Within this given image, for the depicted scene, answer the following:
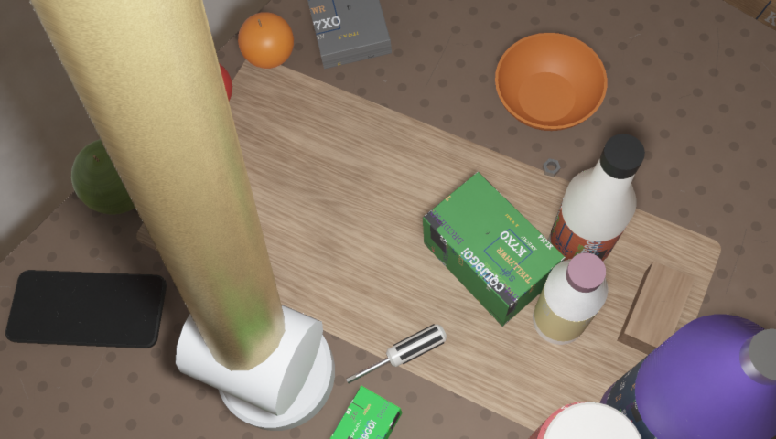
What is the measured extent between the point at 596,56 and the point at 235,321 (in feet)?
1.668

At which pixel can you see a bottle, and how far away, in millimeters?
(599, 201), 642 millimeters

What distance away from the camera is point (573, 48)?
2.822 feet

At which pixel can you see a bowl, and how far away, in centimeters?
(551, 81), 87.6 centimeters

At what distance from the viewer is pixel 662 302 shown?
74.9 cm

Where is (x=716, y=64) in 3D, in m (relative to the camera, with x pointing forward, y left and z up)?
(0.876, -0.364, 0.172)

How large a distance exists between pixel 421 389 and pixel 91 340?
335mm

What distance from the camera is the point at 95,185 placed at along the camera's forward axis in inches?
31.18

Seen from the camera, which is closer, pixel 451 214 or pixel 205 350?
pixel 205 350

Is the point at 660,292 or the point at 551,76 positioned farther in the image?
the point at 551,76

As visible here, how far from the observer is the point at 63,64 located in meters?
0.328

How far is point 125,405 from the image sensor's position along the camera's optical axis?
778mm

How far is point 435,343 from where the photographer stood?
76.6 centimetres

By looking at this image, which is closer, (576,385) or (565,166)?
(576,385)

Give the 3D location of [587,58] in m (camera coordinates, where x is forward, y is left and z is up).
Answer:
(0.855, -0.215, 0.175)

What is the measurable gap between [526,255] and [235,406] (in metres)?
0.304

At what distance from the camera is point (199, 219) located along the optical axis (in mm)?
422

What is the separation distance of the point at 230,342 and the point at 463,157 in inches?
14.86

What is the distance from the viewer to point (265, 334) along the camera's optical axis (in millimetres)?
584
